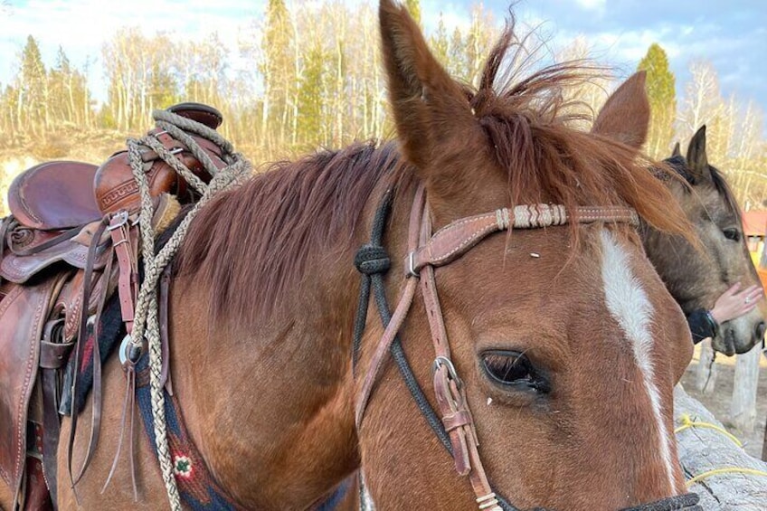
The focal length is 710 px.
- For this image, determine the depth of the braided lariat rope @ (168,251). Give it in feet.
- 5.0 feet or so.
